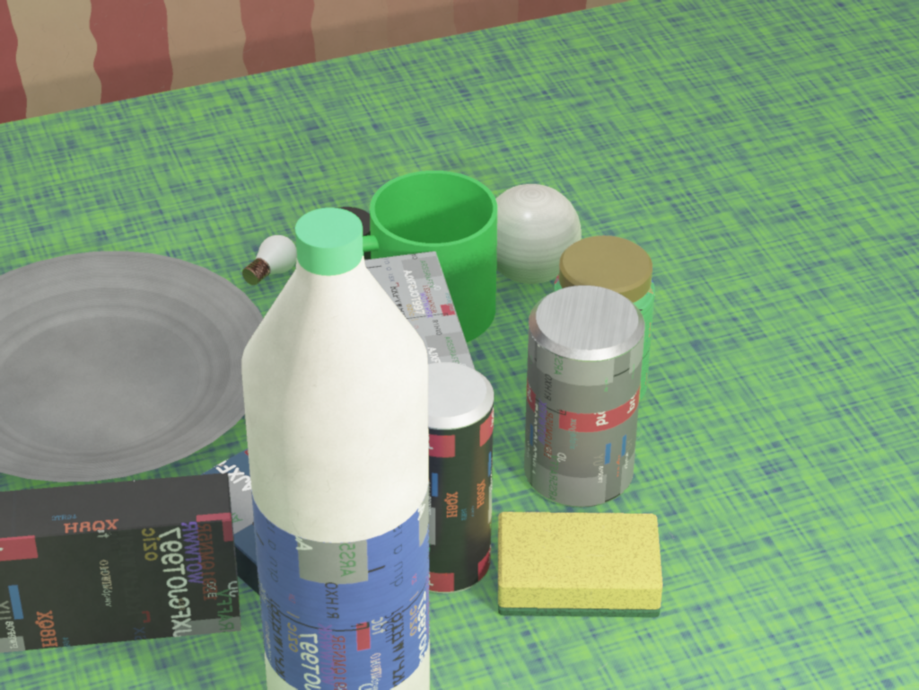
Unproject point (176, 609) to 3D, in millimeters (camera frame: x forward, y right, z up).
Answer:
(1173, -156, -145)

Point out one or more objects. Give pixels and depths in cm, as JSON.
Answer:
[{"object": "can", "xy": [582, 395], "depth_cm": 120.6}, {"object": "ball", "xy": [534, 233], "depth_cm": 138.6}]

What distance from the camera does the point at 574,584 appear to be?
3.886ft

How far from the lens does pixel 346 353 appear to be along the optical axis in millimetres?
972

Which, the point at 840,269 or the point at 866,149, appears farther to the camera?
the point at 866,149

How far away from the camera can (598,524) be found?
1220mm

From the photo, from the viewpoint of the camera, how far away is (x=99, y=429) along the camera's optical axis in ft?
4.307

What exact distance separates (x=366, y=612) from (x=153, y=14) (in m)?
0.773

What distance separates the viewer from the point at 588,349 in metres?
1.189

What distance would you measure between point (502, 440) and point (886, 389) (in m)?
0.249

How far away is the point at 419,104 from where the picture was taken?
1596 millimetres

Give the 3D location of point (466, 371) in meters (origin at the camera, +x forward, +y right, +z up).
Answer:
(1.156, 0.004, -0.014)

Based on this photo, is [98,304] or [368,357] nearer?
[368,357]

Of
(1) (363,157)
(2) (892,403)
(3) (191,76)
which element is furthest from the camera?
(3) (191,76)

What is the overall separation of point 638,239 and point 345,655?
1.600 ft

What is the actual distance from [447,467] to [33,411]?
315mm

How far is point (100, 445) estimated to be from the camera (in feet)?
4.270

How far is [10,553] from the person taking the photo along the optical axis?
1130 millimetres
